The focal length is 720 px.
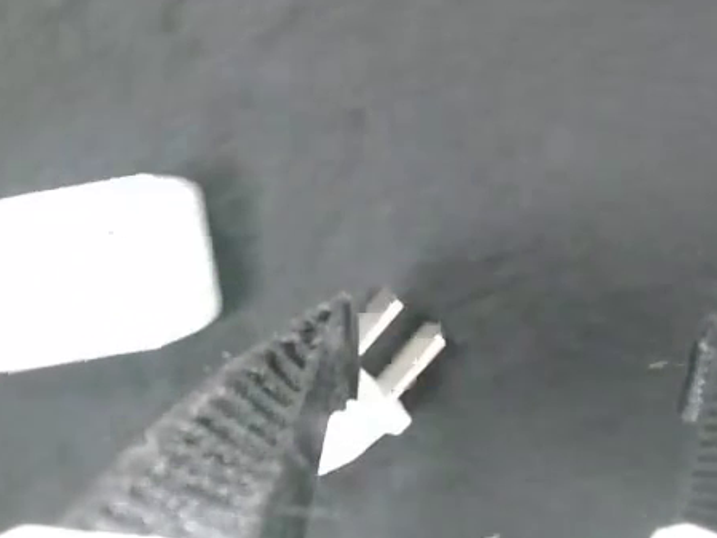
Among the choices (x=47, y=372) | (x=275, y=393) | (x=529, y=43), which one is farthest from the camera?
(x=47, y=372)

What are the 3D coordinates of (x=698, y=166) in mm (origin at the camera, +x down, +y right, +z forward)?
(-19, 62, 128)

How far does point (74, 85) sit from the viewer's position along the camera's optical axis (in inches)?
5.83

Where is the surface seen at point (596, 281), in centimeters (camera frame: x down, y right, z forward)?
(0.2, 4.4, 13.2)

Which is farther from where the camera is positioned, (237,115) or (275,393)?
(237,115)

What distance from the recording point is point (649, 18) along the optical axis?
0.421ft

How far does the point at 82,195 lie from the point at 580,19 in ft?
0.315

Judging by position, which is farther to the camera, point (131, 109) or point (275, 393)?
point (131, 109)

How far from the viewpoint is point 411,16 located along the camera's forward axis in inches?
5.34

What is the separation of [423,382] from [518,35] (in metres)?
0.068

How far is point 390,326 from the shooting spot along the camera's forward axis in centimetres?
14.0

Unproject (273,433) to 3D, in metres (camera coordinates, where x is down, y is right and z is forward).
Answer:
(0.022, -0.011, 0.098)

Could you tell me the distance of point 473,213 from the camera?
0.446 ft

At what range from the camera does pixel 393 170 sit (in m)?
0.138

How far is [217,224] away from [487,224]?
2.09 inches

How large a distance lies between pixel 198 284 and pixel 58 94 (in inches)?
1.92

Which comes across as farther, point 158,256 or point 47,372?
point 47,372

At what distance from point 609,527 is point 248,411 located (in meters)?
0.075

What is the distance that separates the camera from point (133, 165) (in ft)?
0.483

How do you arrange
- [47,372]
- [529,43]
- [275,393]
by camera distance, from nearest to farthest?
[275,393] < [529,43] < [47,372]

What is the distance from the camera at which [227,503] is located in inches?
3.44

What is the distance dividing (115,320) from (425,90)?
0.070 m

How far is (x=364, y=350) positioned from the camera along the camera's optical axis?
14.1 centimetres
